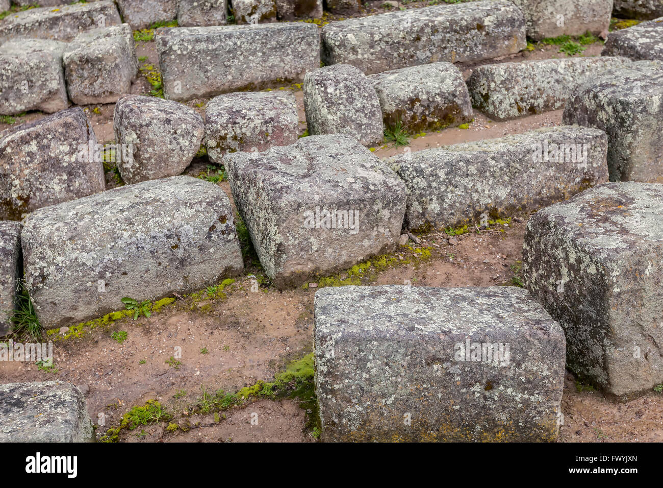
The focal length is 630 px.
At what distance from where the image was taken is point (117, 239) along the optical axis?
481 centimetres

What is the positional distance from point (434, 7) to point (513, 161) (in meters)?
3.96

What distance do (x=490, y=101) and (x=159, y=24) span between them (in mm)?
5320

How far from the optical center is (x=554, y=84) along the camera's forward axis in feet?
24.5

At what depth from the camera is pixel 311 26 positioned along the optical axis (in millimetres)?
8211

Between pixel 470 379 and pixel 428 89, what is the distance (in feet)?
14.6

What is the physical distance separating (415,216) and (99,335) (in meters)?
2.82

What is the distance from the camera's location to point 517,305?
3898mm

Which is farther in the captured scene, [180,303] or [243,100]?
[243,100]

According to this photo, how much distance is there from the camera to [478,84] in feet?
25.0

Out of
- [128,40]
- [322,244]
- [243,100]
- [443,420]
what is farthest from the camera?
[128,40]

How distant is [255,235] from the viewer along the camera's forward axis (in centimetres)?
523

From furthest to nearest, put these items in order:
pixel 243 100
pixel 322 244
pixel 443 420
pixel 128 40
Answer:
pixel 128 40
pixel 243 100
pixel 322 244
pixel 443 420

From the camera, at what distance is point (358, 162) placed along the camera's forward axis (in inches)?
211

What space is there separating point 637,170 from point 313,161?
10.1 ft

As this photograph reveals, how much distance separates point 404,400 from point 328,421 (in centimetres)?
45

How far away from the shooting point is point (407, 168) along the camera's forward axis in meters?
5.58

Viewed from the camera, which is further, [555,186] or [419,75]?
[419,75]

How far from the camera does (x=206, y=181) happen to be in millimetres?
5336

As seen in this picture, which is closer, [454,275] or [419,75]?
[454,275]

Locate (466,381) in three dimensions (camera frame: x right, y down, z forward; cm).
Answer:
(75, 77, 352)

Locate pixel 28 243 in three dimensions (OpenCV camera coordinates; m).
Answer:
(-2.28, 0.00, 4.75)

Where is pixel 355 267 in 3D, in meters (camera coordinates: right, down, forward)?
(0.20, 0.19, 5.30)
